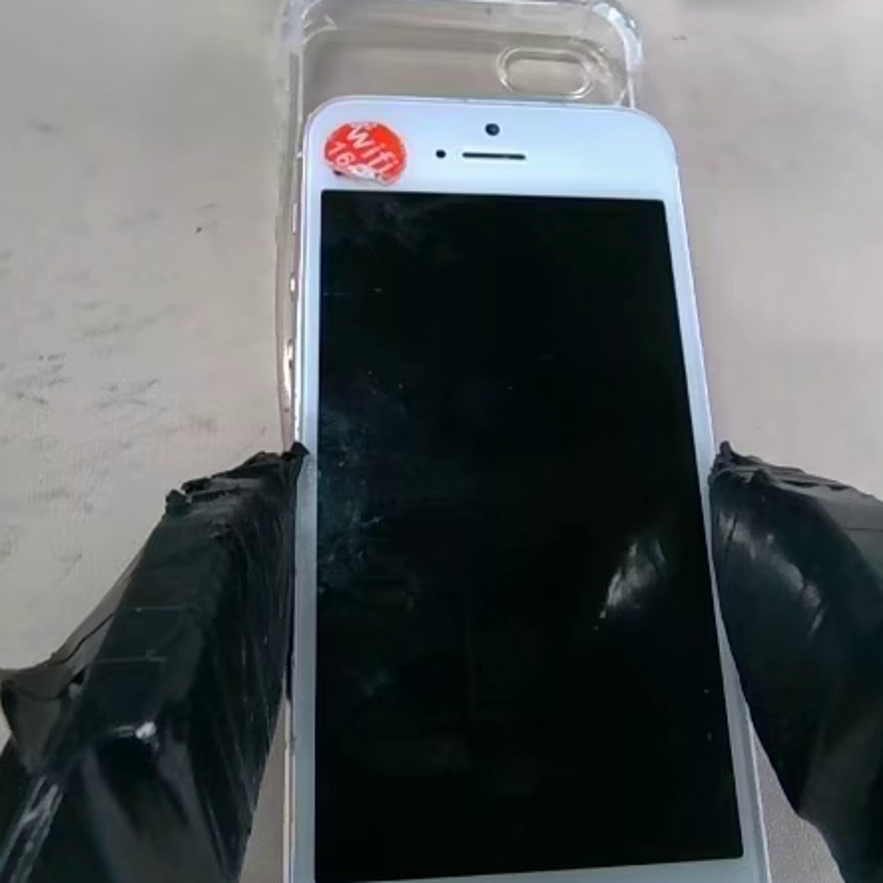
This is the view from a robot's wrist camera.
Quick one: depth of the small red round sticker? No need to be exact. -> 0.12 metres.
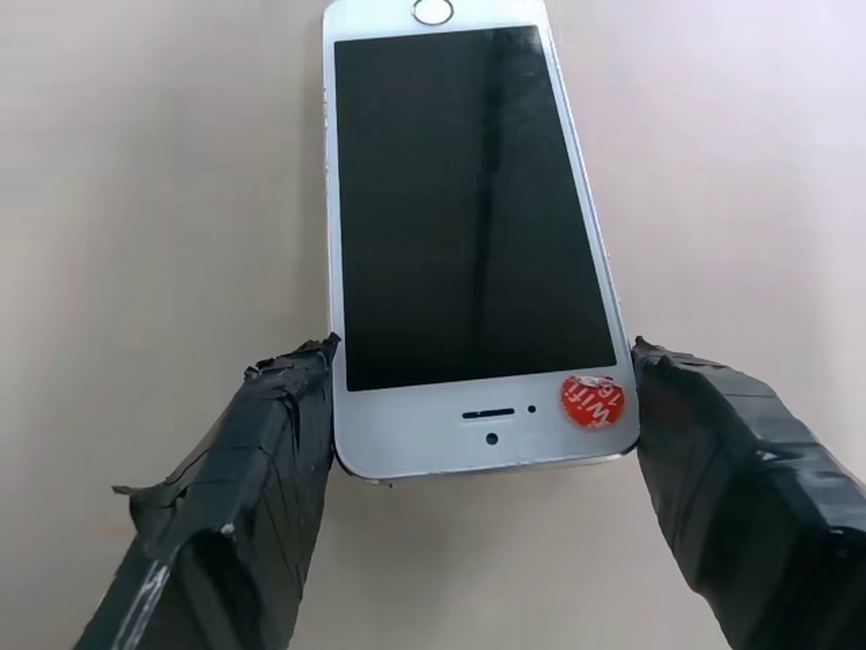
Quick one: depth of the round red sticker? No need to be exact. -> 0.10 metres.
